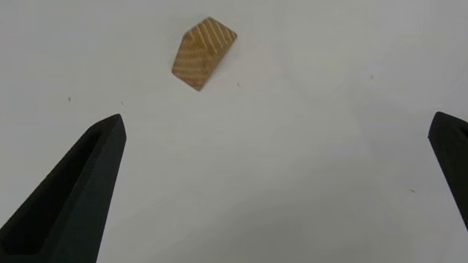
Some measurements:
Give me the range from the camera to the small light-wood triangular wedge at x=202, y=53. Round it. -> 26 cm
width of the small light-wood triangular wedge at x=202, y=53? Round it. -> 3 cm
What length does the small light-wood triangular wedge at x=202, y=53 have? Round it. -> 5 cm
